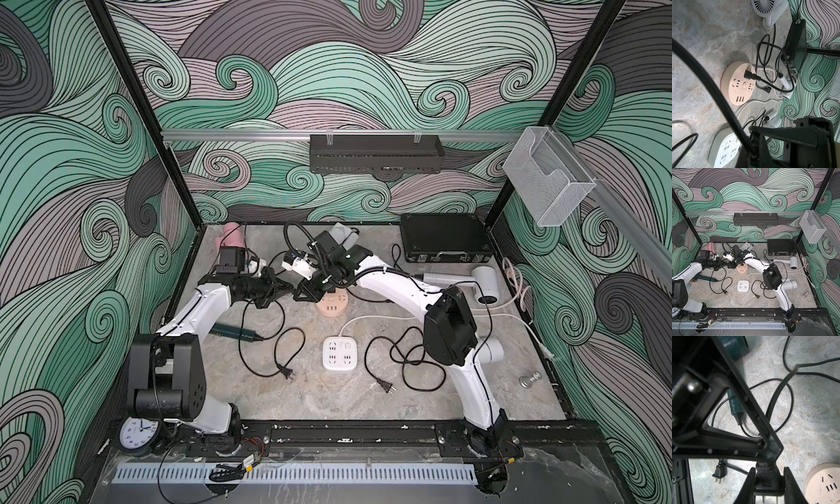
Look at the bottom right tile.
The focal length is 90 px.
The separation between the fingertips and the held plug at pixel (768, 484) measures 1.6 centimeters.
